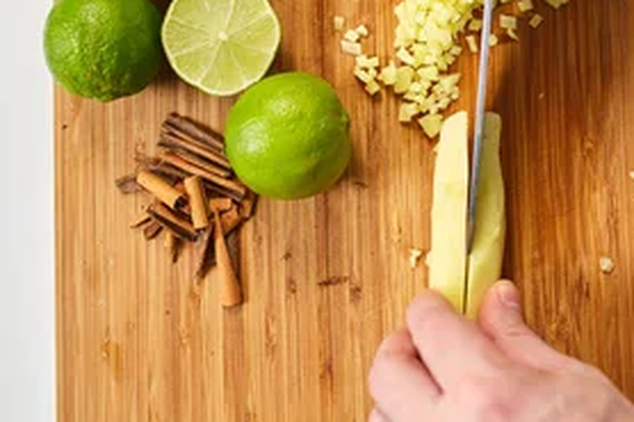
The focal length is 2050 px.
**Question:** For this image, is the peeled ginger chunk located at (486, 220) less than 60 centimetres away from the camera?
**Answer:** No

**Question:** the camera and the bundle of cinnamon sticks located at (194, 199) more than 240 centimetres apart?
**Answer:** No

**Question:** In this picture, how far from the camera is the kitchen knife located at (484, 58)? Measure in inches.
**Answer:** The kitchen knife located at (484, 58) is at a depth of 37 inches.

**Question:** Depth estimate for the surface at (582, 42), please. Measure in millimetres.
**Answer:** The surface at (582, 42) appears at a camera distance of 970 millimetres.

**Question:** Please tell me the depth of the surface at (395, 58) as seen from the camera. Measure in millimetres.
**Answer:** Along the camera's viewing axis, the surface at (395, 58) is 972 millimetres out.

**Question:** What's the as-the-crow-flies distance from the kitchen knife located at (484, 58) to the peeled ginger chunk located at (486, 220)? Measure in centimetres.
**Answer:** The direct distance between the kitchen knife located at (484, 58) and the peeled ginger chunk located at (486, 220) works out to 7 centimetres.

